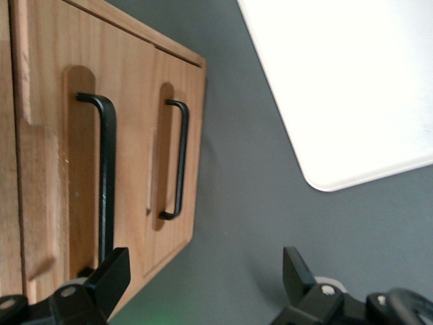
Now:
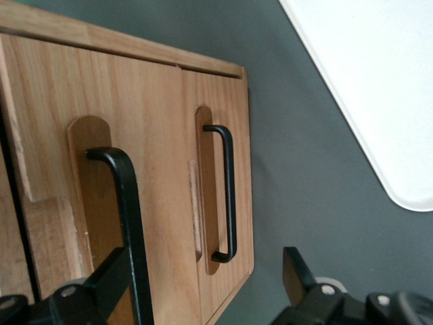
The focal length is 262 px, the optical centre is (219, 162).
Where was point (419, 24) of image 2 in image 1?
[337, 51]
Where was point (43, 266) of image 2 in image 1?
[28, 181]
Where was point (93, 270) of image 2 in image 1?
[67, 194]
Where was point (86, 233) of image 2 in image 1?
[67, 161]
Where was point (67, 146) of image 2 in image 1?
[62, 86]
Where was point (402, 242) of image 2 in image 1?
[310, 216]
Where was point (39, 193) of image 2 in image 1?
[36, 118]
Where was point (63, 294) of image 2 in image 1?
on the gripper
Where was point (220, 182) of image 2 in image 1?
[173, 152]
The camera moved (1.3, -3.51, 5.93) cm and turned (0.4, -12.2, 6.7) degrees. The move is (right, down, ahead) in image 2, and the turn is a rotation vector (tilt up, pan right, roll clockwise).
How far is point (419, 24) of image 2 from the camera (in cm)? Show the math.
Match in image 1: (337, 51)
Lens distortion: small
Without the rotation = (337, 51) rotated by (-0.4, 12.2, -6.7) degrees = (395, 21)
Parallax in x = 395 − 419 = -24 px
Pixels from centre = 395 − 219 = 176 px
Depth = (focal length × move right − pixels from centre × move ahead) ÷ parallax = (262 × 1.3 − 176 × 5.93) ÷ (-24) = (340.6 − 1043.68) ÷ (-24) = -703.08 ÷ (-24) = 29.3 cm
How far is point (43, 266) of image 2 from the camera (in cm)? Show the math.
Match in image 1: (28, 181)
Lens distortion: small
Without the rotation = (28, 181) rotated by (-0.4, 12.2, -6.7) degrees = (106, 197)
Parallax in y = 197 − 266 = -69 px
Pixels from centre = 197 − 162 = 35 px
Depth = (focal length × move down − pixels from centre × move ahead) ÷ parallax = (262 × (-3.51) − 35 × 5.93) ÷ (-69) = (-919.62 − 207.55) ÷ (-69) = -1127.17 ÷ (-69) = 16.3 cm
